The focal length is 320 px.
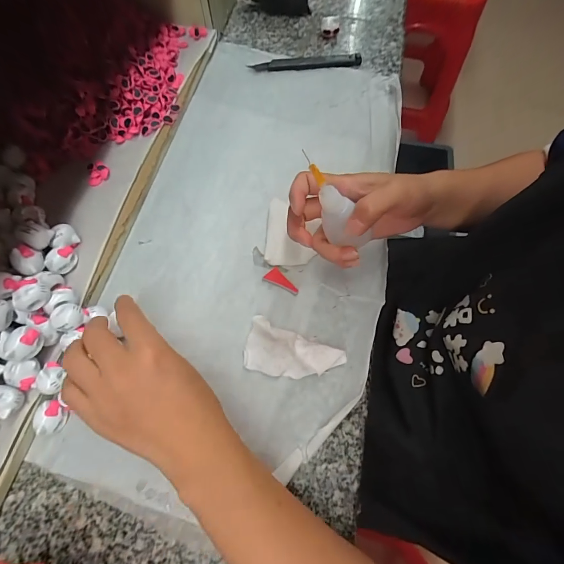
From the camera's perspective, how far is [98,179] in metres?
0.337

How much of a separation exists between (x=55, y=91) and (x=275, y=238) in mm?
276

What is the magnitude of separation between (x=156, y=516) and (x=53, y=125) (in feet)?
1.256

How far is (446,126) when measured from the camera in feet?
5.005

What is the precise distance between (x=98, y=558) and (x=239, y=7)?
26.25 inches

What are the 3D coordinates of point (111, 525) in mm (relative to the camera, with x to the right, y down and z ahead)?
(-127, 181, 242)

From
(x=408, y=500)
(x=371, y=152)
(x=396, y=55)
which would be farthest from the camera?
(x=396, y=55)

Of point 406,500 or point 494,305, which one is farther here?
point 406,500

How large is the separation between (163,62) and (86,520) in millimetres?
462

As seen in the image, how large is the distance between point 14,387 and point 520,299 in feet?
1.272

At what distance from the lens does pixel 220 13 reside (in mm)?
545

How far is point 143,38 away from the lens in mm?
398

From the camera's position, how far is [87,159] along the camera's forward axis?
1.122 feet

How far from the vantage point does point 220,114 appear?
0.391m

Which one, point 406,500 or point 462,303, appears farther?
point 406,500

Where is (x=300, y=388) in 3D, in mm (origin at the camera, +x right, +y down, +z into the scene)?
(15, 91, 277)

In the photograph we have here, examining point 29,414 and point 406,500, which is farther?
point 406,500

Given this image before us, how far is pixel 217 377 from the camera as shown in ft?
0.904

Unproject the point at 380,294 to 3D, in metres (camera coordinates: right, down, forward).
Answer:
(0.094, 0.012, 0.311)

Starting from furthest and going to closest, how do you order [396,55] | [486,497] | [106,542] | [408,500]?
[396,55] > [408,500] > [486,497] > [106,542]

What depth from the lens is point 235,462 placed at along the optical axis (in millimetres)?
195

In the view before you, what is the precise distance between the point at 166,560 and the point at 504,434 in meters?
0.273

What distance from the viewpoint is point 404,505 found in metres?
0.324
